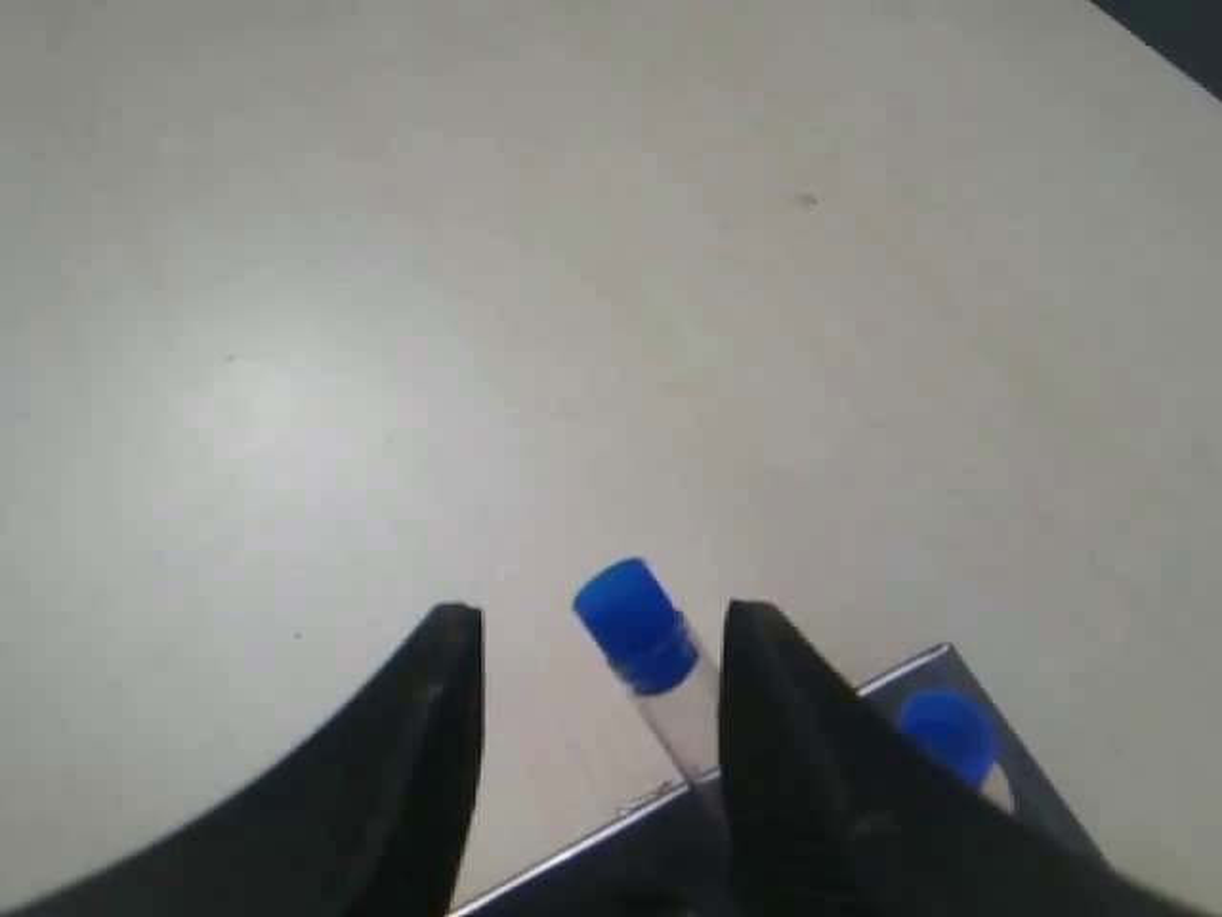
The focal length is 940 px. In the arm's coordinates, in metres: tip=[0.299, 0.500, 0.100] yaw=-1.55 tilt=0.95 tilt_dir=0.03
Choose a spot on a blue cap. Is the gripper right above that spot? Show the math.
Blue cap: at (940, 721)
Where the gripper would land: (593, 849)
Error right in the picture ≈ 0.042 m
Error up in the picture ≈ -0.006 m, ignoring height (the point only appears above the landing spot because of the viewpoint)
Picture right, in the arm's axes = (cos(yaw), sin(yaw)) = (cos(-1.55), sin(-1.55)) = (0.021, -1.000)
Picture up, in the arm's axes = (-sin(yaw), cos(yaw)) = (1.000, 0.021)
Move = error right × picture right + error up × picture up = 0.042 × (0.021, -1.000) + (-0.006) × (1.000, 0.021) = (-0.005, -0.042) m
Target = tip + move = (0.299, 0.500) + (-0.005, -0.042) = (0.294, 0.458) m
Distance to move = √((-0.005)² + (-0.042)²) = 0.042 m
Lined up (within 0.02 m)? 0.042 ≥ 0.02, so no
